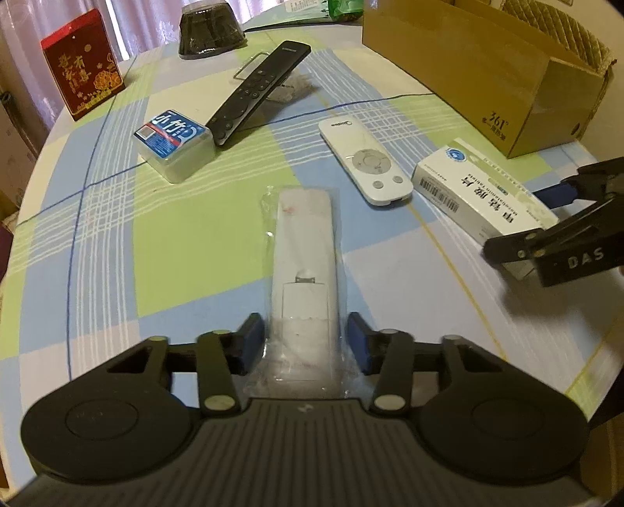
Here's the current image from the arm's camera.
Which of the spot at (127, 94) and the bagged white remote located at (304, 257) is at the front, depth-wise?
The bagged white remote located at (304, 257).
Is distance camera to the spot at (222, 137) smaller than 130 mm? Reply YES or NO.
NO.
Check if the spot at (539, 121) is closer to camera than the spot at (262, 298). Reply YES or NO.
NO.
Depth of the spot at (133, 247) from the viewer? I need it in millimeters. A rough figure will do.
Approx. 203 mm.
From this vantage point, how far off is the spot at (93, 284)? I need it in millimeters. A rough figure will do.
Approx. 186 mm.
